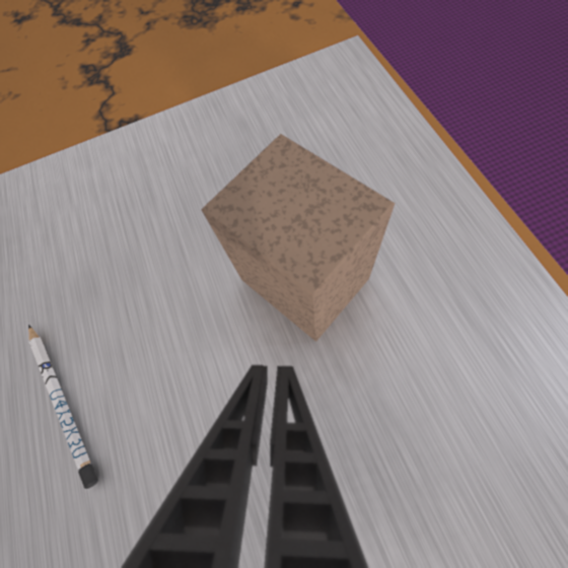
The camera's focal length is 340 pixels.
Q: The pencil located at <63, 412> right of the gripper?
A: no
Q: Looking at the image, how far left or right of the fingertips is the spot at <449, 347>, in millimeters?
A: The left/right gap between the gripper fingers and the spot at <449, 347> measures 99 mm right.
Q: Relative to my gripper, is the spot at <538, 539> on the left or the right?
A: With respect to the fingers, the spot at <538, 539> is located on the right.
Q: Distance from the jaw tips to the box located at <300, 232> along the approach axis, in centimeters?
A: Only counting the approach direction, the box located at <300, 232> is forward of the fingertip plane by 5.1 cm.
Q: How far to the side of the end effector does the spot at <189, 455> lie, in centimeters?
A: With respect to the gripper tips, the lateral displacement of the spot at <189, 455> is 5.3 cm left.
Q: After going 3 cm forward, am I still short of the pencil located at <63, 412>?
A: yes
